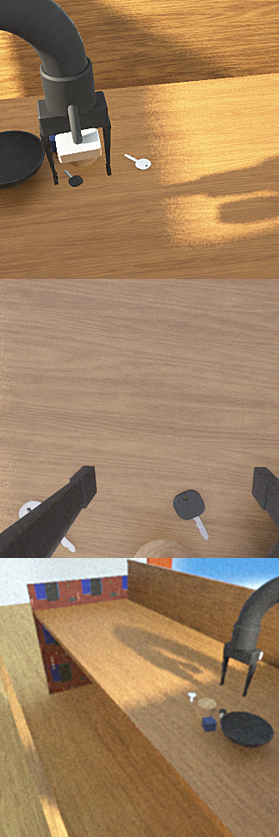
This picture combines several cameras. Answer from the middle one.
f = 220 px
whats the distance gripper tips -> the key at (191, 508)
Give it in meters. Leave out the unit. 0.077
